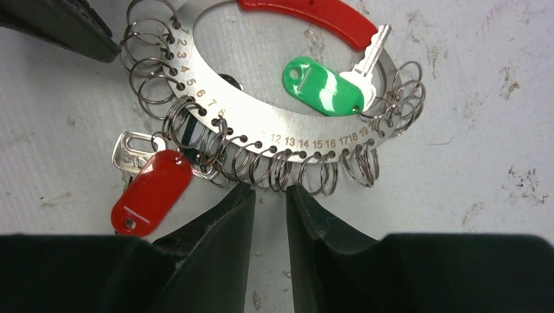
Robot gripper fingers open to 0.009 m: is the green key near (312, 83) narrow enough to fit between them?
no
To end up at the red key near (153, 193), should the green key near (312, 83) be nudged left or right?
left
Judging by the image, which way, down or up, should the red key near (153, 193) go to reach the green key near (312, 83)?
up
